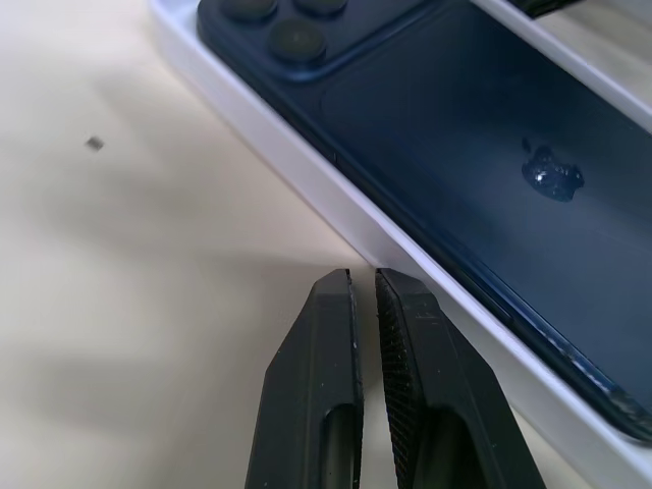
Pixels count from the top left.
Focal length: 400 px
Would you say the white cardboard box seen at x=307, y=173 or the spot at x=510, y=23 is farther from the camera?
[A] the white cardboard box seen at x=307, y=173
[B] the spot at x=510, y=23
B
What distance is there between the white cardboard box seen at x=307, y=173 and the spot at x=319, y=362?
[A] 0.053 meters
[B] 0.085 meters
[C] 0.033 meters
A
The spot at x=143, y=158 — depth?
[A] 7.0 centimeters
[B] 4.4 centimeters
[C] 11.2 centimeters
C
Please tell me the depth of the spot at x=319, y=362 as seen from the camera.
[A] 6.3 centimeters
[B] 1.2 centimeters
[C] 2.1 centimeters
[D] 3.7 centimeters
A
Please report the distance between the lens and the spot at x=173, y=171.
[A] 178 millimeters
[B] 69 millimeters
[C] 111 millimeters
C
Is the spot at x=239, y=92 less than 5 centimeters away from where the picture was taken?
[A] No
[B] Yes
A
